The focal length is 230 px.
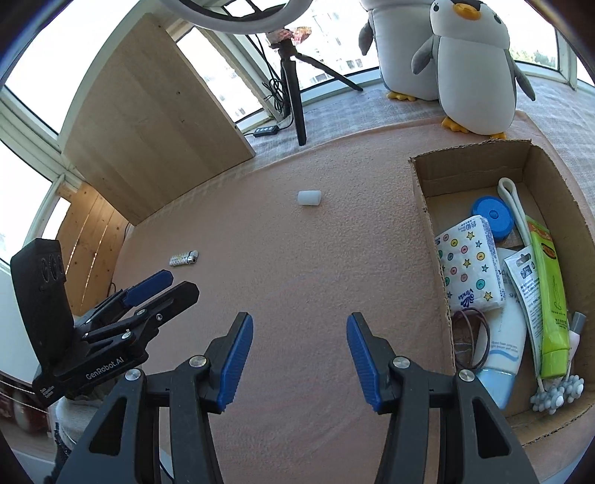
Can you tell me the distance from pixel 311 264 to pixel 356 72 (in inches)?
17.83

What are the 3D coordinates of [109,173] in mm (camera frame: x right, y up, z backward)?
(-552, 246, -465)

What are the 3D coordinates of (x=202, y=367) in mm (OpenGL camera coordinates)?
(-35, -39, -71)

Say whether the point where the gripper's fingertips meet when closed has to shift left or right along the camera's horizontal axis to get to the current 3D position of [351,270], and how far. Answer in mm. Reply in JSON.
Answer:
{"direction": "right", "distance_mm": 56}

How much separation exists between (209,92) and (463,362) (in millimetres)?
529

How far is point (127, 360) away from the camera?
0.325 feet

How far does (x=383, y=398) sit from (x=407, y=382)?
10mm

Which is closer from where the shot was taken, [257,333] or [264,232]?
[257,333]

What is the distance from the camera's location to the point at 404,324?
0.194 m

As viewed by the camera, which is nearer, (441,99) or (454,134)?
(441,99)

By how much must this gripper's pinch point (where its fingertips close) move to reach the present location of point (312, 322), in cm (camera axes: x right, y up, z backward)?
(1.3, -3.3, -11.0)

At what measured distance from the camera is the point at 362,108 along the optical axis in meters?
0.354

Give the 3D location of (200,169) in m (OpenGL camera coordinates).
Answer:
(-0.225, 0.204, -0.465)

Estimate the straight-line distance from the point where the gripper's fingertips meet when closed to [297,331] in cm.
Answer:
12.1

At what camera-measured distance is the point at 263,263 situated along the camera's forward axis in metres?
0.304

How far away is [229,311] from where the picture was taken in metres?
0.299

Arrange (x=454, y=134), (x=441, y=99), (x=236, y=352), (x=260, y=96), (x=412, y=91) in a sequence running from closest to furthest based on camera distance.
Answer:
1. (x=236, y=352)
2. (x=441, y=99)
3. (x=454, y=134)
4. (x=412, y=91)
5. (x=260, y=96)

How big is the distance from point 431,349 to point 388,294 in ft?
0.231

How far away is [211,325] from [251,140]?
408mm

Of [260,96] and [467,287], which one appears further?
[260,96]

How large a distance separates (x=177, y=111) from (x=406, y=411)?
522 millimetres

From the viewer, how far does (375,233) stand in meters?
0.245

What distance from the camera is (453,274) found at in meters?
0.158

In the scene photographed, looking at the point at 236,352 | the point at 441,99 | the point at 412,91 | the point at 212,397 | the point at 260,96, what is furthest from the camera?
the point at 260,96

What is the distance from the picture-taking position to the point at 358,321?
0.109 metres

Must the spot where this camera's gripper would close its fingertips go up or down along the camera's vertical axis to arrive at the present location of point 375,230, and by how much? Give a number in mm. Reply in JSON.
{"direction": "up", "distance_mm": 68}

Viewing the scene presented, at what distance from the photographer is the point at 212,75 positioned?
368 mm
